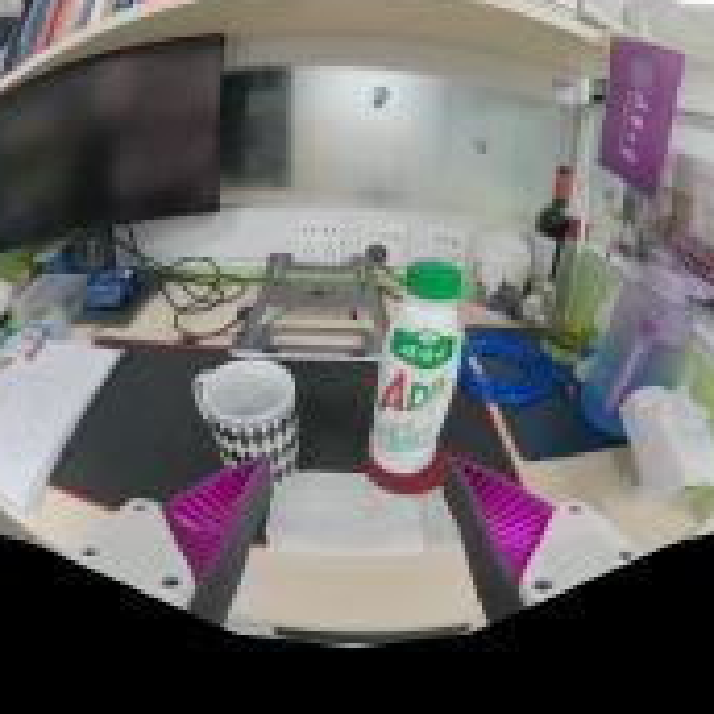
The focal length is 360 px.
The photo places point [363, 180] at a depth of 60.4 cm.
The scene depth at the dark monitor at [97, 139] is 40.9 cm.
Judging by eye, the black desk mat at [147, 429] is 36.1 cm from the camera.
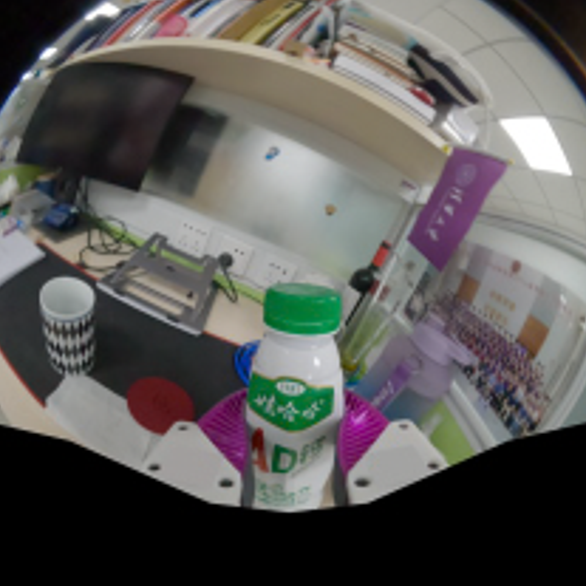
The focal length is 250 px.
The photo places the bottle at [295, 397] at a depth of 9.6 cm.
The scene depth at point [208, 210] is 58.6 cm.
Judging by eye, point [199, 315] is 45.9 cm from the camera.
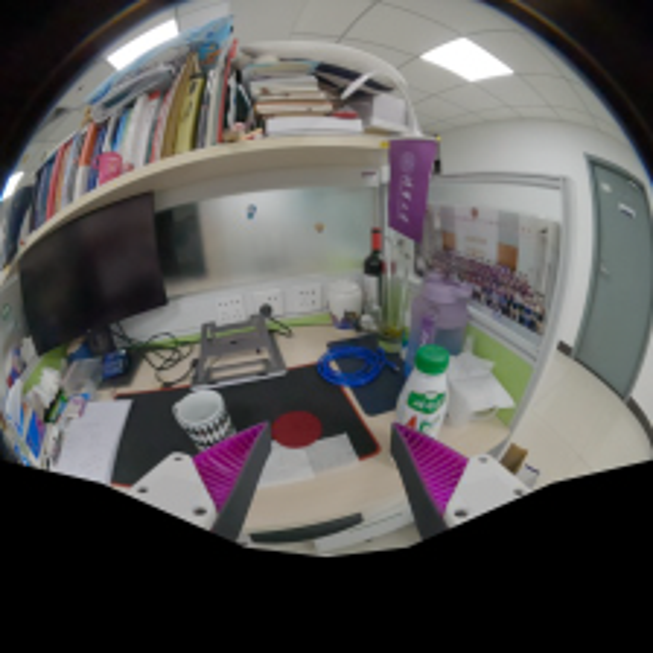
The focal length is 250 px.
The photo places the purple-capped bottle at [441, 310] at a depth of 41.8 cm.
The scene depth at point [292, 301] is 76.2 cm.
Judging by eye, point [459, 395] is 34.5 cm from the camera.
